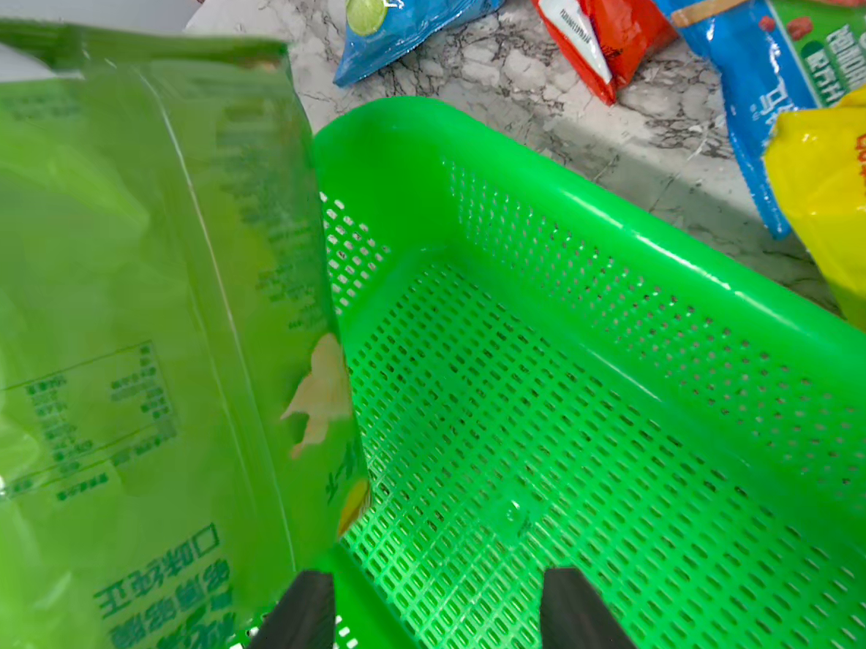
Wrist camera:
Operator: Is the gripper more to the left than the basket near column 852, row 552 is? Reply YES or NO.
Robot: YES
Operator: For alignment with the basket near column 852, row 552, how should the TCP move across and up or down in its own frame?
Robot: 18.3 cm right, then 8.9 cm down
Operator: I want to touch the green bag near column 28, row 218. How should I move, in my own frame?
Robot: 9.5 cm left, then 5.7 cm up, then 5.1 cm forward
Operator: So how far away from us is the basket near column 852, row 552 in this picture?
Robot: 21.1 cm
